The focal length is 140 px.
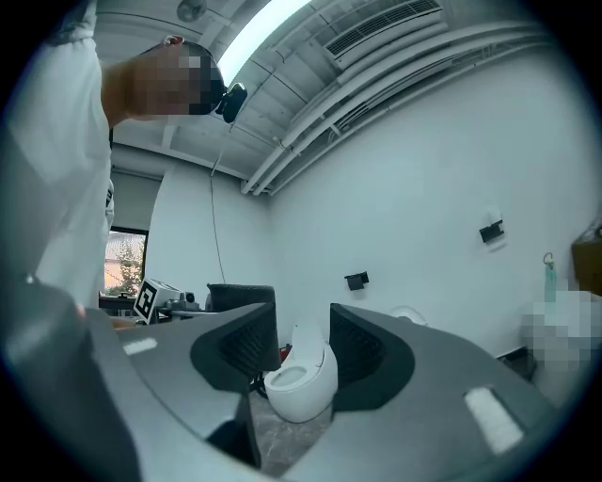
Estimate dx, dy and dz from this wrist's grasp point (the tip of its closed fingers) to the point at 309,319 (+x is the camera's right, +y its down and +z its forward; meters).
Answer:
(0.084, 0.699, 1.056)

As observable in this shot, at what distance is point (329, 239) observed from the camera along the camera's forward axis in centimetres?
145.3

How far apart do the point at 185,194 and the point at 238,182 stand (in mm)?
828

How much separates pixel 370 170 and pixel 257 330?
1.505 meters

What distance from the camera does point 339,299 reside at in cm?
129.2

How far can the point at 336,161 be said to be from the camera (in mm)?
1507

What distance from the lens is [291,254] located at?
71.20 inches

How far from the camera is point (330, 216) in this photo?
1477 mm

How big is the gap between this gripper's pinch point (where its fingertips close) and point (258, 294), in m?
0.112

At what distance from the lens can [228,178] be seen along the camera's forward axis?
1.912m

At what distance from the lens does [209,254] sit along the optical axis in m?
1.385

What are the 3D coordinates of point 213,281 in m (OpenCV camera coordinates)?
(-0.925, 0.484, 1.308)

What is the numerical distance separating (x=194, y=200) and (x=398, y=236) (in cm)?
215.8

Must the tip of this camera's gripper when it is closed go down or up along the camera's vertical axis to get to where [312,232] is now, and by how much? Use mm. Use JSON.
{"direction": "up", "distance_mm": 86}

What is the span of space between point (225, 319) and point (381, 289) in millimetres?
1275

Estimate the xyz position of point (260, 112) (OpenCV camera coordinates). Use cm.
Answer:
(-46.8, -140.1, 127.5)

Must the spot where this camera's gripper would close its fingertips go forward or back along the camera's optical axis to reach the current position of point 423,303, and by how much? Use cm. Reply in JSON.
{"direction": "forward", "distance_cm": 69.4}

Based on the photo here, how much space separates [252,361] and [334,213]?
1472 mm

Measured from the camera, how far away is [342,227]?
136.6cm

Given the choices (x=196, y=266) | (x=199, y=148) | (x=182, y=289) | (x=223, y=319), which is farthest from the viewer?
(x=199, y=148)

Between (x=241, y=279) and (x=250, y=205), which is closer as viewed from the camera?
(x=241, y=279)

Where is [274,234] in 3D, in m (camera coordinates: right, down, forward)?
(-0.408, -0.015, 2.101)

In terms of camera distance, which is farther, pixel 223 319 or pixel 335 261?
pixel 335 261

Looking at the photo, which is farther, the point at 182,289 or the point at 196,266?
the point at 196,266

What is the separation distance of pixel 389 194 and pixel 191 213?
2.053 meters

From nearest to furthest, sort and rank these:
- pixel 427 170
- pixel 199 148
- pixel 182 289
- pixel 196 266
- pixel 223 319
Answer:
pixel 223 319 → pixel 427 170 → pixel 182 289 → pixel 196 266 → pixel 199 148

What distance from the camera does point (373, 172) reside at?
1194mm
